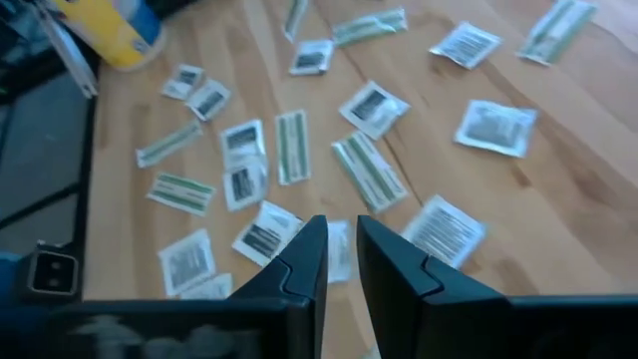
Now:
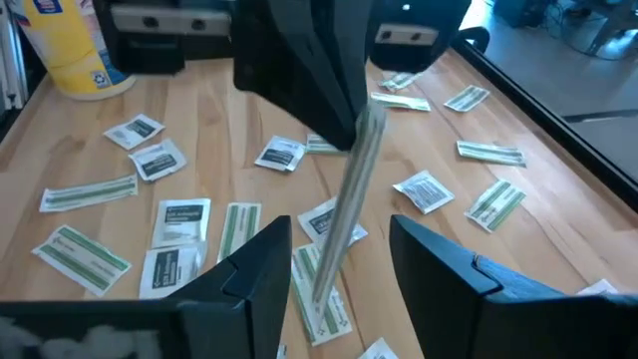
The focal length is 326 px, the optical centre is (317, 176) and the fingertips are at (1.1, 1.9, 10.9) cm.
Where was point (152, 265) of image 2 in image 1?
[230, 185]
